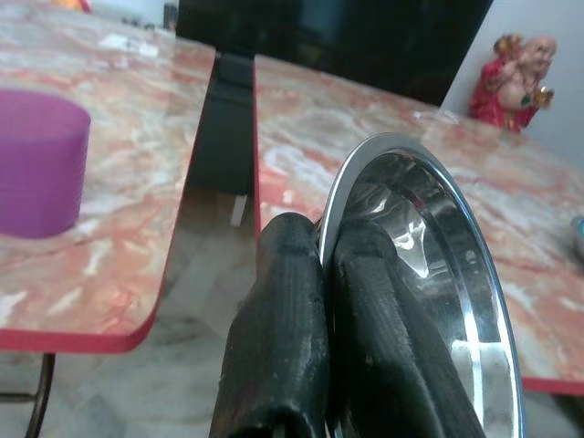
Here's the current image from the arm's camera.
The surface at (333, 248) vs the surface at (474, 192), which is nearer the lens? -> the surface at (333, 248)
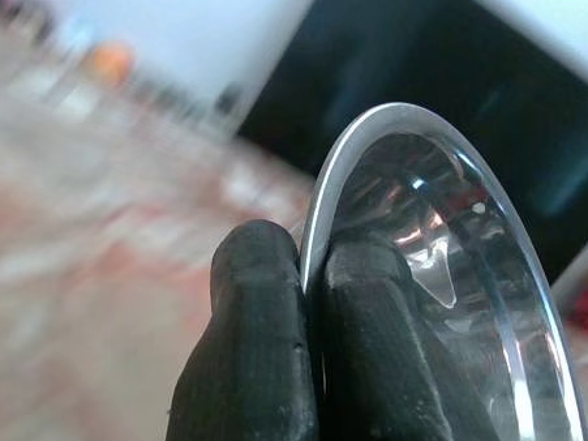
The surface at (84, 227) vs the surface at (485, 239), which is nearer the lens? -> the surface at (485, 239)
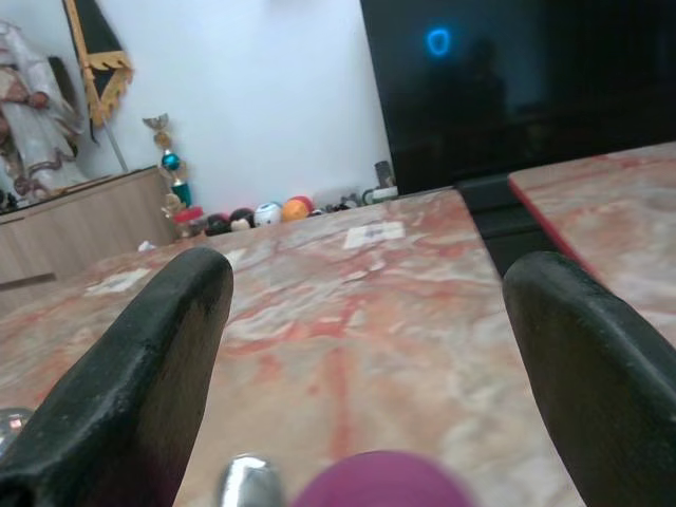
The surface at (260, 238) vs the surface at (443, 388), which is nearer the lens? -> the surface at (443, 388)
